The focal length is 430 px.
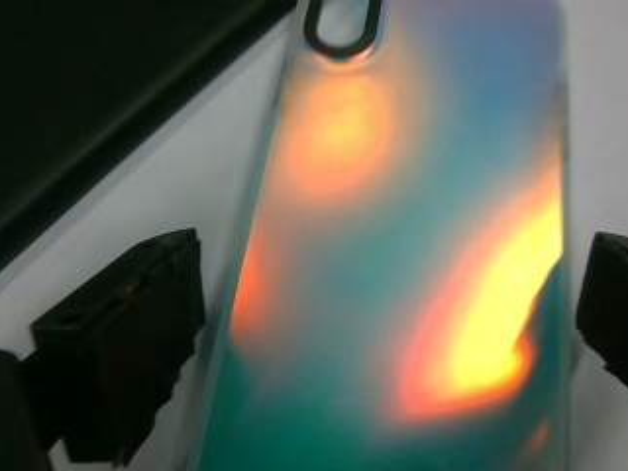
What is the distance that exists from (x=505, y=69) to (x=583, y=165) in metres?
0.035

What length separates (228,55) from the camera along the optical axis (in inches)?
4.68

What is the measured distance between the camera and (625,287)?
7.0 cm

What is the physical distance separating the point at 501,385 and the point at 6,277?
0.386ft

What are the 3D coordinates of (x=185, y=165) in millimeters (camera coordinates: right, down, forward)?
(-33, -18, 113)

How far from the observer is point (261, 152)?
0.113 m

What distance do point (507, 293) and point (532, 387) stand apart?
22mm

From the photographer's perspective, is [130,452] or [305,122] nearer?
[130,452]

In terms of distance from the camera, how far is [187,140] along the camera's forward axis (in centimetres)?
11.5

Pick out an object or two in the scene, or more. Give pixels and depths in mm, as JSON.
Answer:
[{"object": "iridescent phone case", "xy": [397, 256], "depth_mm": 102}]

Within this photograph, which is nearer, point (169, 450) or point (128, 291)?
point (128, 291)

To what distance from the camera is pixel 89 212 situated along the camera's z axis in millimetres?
111

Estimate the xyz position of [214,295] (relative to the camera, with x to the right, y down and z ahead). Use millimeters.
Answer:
(-23, 14, 102)

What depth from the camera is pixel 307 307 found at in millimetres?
100

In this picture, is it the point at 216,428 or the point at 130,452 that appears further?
the point at 216,428

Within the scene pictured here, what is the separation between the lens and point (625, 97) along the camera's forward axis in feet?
0.368

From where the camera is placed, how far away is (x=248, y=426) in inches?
3.67

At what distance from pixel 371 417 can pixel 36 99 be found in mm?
111
